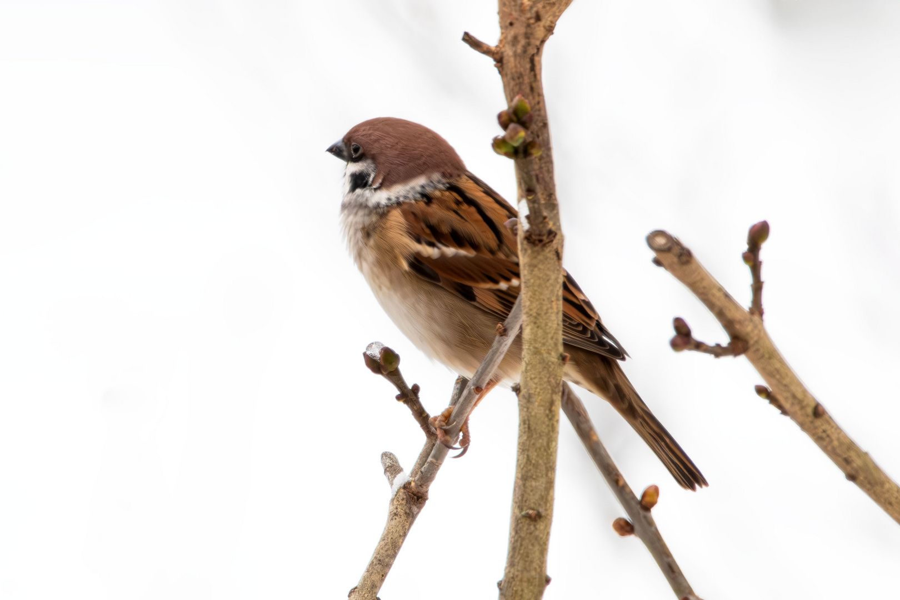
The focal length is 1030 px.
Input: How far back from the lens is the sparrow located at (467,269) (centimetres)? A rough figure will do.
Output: 25 centimetres from the camera.
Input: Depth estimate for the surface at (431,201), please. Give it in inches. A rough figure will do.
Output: 10 inches from the camera.
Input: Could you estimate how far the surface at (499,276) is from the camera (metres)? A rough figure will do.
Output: About 0.25 metres from the camera.
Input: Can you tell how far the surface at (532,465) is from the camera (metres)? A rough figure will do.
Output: Roughly 0.16 metres from the viewpoint.
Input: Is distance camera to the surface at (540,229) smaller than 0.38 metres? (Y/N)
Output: Y.
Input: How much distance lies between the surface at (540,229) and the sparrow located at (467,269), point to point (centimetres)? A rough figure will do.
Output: It's about 10 centimetres.
